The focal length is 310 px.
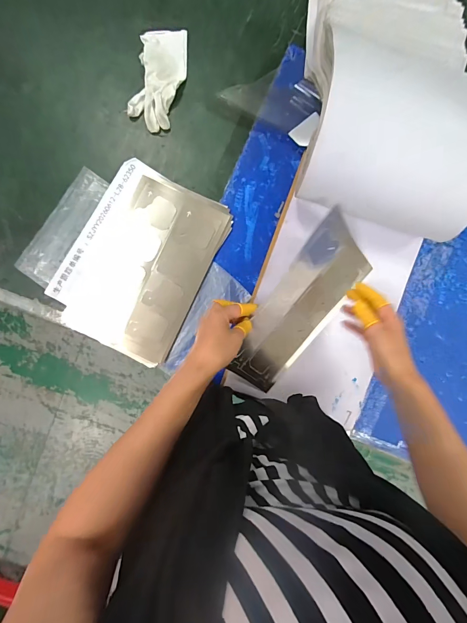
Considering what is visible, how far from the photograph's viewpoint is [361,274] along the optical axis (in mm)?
568

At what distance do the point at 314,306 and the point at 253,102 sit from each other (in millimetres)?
390

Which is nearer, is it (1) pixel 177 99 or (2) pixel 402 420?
(2) pixel 402 420

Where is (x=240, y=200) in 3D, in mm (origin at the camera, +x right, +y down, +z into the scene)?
(12, -206, 578)

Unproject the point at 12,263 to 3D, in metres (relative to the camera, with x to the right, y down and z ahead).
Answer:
(-0.402, -0.088, 0.568)

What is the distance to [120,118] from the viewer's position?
1.857ft

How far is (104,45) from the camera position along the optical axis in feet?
1.842

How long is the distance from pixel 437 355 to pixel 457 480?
0.310 meters

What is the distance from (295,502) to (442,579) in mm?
125

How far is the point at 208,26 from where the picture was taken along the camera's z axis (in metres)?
0.566

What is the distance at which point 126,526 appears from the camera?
0.283 meters

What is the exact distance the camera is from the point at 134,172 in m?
0.569

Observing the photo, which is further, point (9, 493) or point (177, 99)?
point (9, 493)

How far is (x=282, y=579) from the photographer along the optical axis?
165 millimetres

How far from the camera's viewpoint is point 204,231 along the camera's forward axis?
0.574 m

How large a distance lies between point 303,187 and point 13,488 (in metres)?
1.722

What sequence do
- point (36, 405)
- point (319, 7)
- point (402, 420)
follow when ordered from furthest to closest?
1. point (36, 405)
2. point (319, 7)
3. point (402, 420)

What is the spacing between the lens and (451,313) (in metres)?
0.604

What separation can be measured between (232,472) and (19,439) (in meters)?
1.541

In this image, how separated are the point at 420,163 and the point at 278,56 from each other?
1.119 feet

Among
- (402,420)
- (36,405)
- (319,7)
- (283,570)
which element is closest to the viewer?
(283,570)

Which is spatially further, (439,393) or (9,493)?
(9,493)

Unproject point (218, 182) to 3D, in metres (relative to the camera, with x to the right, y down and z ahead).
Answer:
(-0.028, -0.239, 0.579)
